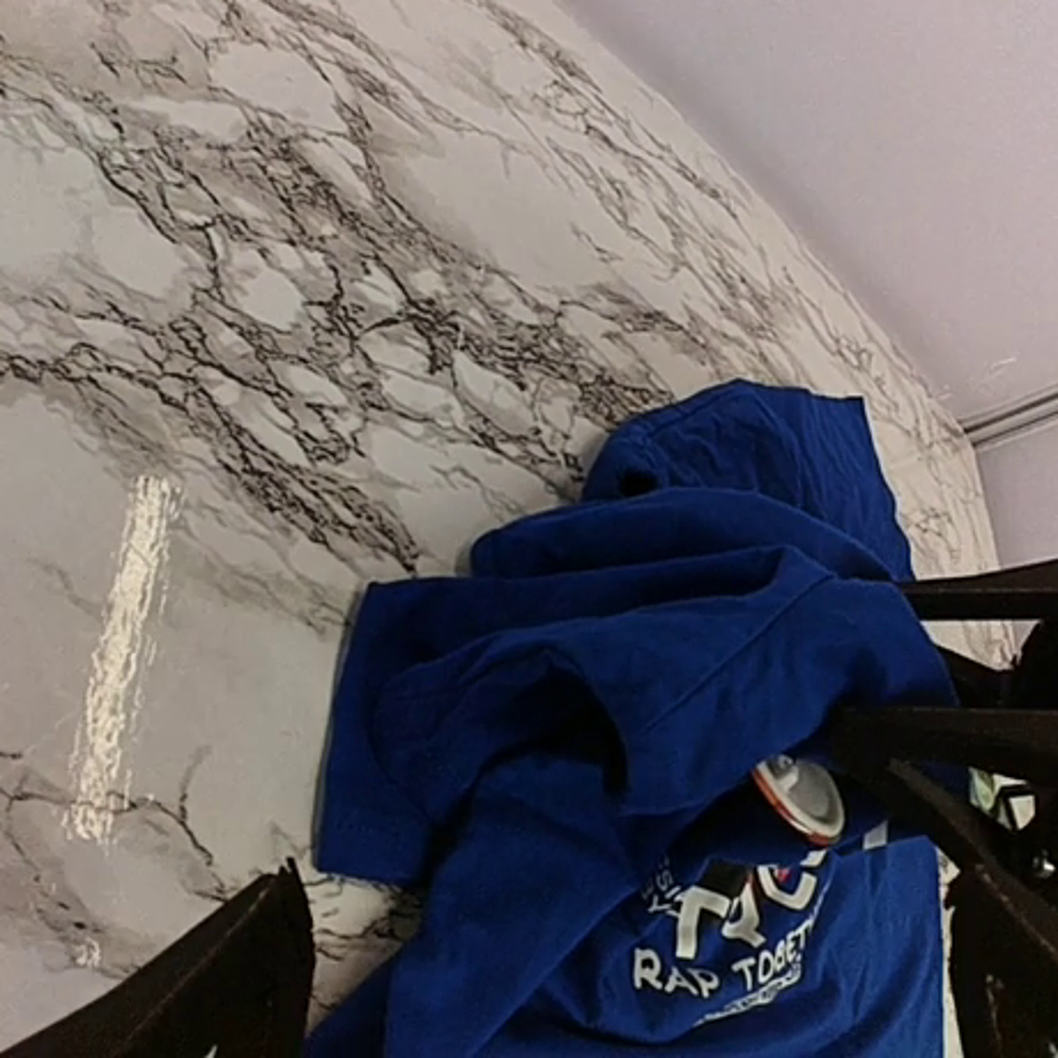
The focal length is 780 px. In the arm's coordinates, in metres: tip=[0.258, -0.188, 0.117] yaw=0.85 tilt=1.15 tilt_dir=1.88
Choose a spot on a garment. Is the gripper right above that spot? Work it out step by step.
Garment: at (553, 723)
Spot straight below the gripper: (277, 887)
Offset right in the picture ≈ 0.040 m
Offset up in the picture ≈ 0.043 m
Picture right, in the arm's axes = (cos(yaw), sin(yaw)) = (cos(0.85), sin(0.85)) = (0.660, 0.751)
Picture up, in the arm's axes = (-sin(yaw), cos(yaw)) = (-0.751, 0.660)
Move = offset right * picture right + offset up * picture up = 0.040 * (0.660, 0.751) + 0.043 * (-0.751, 0.660) = (-0.006, 0.058) m
Target = tip + move = (0.258, -0.188) + (-0.006, 0.058) = (0.252, -0.130) m
Distance to move = sqrt((-0.006)^2 + 0.058^2) = 0.058 m
Lined up (within 0.02 m)? 0.058 >= 0.02, so no
